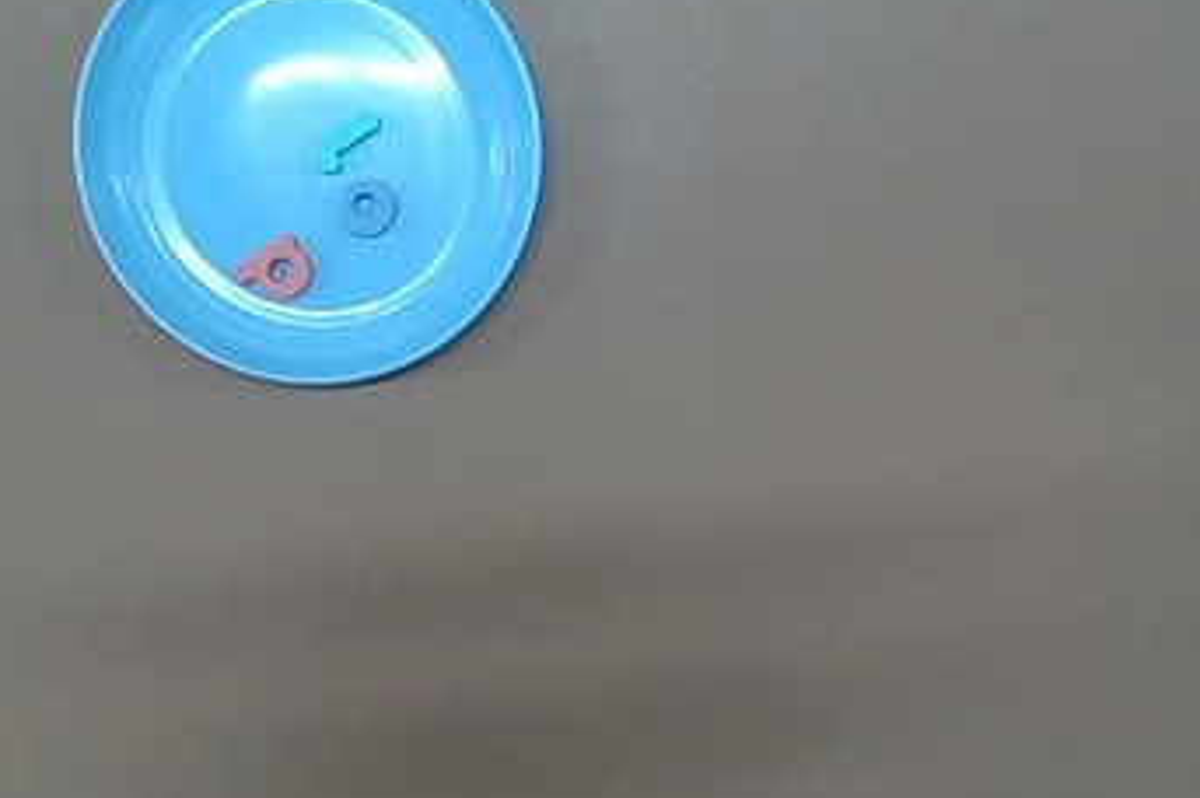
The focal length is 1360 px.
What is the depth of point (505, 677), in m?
0.65
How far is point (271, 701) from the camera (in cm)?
64.5
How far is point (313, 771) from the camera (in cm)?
65.3
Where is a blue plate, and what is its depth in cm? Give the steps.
Location: (309, 148)
Endpoints: (75, 147), (540, 147)
Size in the image = 540 - 75 = 465 px
Actual size ~ 19.7 cm
Depth = focal length * actual size / size in the image = 1360 * 19.7 / 465 = 57.6 cm
